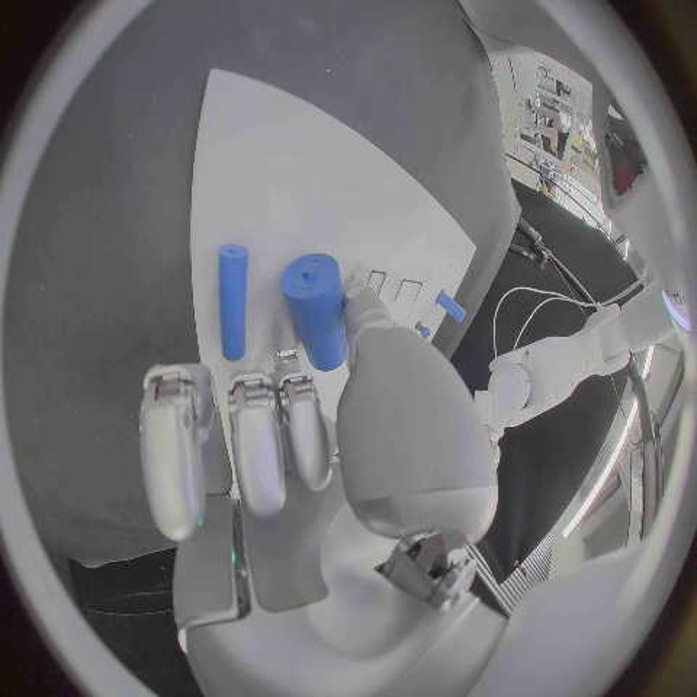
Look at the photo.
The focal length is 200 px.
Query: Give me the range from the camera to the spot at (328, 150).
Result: 8.6 centimetres.
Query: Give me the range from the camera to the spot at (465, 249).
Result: 25.9 centimetres.
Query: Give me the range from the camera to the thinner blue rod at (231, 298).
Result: 8.2 centimetres.
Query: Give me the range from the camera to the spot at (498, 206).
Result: 28.1 centimetres.
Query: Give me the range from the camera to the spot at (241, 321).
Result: 9.3 centimetres.
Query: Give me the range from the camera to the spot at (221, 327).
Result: 9.1 centimetres.
